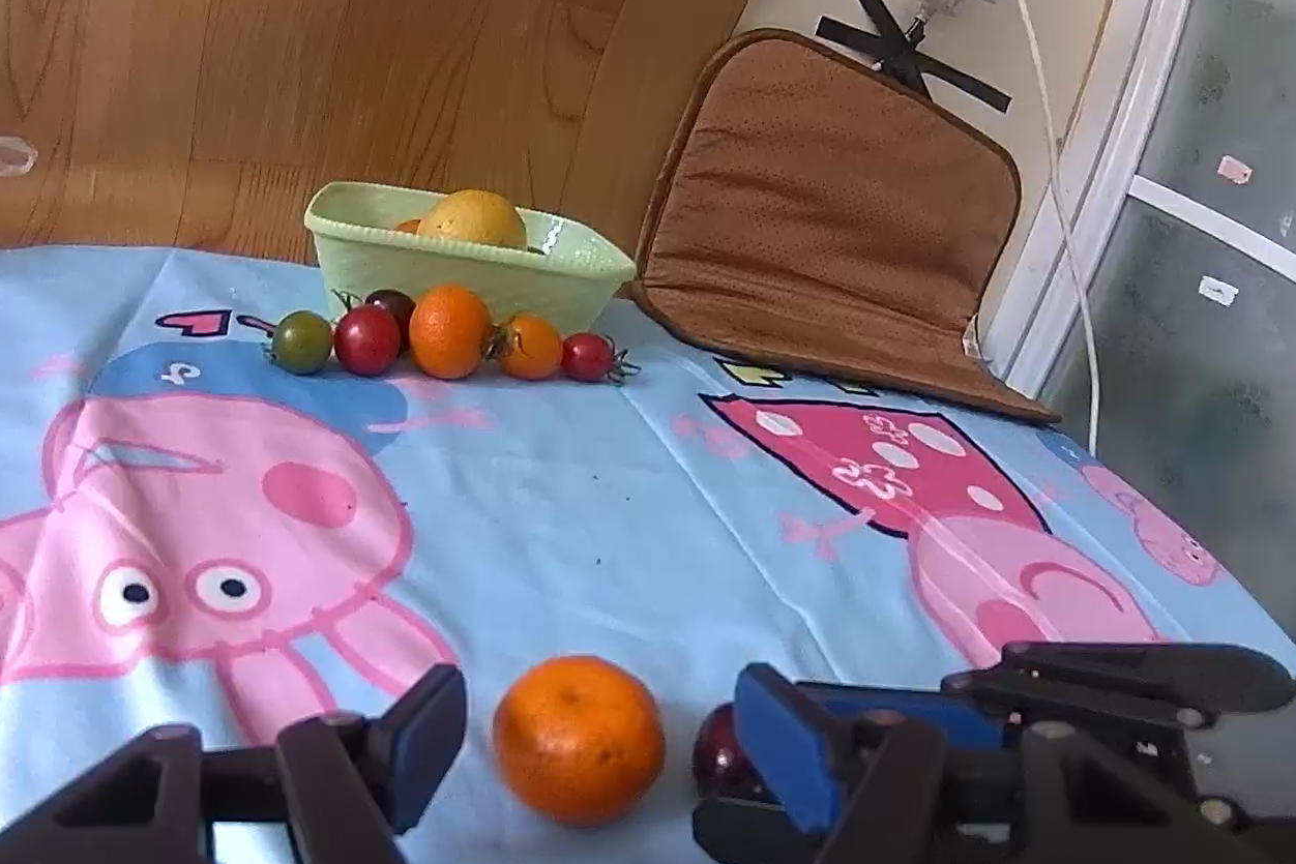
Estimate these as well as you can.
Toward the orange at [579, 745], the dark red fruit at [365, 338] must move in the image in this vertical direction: down.
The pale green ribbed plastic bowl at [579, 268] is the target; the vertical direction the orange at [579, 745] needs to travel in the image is up.
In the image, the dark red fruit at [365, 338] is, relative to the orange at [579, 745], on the left.
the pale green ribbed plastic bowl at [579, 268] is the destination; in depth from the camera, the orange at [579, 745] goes farther
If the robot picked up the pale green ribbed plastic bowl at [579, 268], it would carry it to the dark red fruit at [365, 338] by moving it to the left in the frame.
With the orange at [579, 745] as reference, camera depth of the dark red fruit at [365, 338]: farther.
